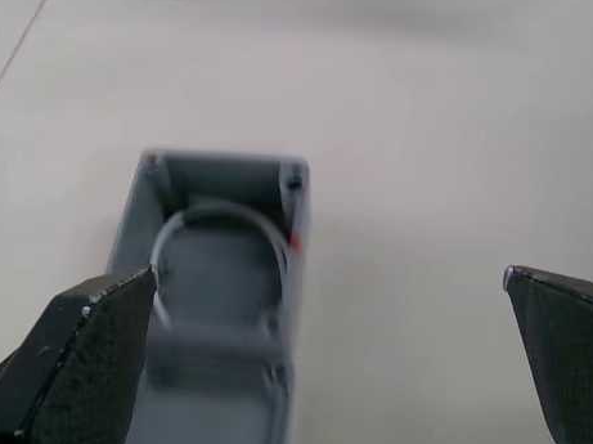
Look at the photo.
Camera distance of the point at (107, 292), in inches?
3.0 inches
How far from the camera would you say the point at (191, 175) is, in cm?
22.1 centimeters
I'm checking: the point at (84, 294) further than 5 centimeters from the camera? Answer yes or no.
yes
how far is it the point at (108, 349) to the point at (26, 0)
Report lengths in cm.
36.2 centimeters
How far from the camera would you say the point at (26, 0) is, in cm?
34.9 centimeters
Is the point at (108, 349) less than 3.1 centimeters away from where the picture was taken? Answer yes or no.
no
